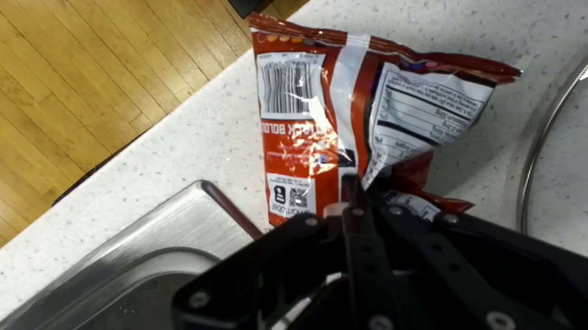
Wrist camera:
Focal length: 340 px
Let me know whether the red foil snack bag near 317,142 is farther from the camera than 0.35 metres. no
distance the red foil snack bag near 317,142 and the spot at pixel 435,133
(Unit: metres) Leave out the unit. 0.052
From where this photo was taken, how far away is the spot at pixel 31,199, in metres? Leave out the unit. 1.140
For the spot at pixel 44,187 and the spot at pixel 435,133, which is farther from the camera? spot at pixel 44,187
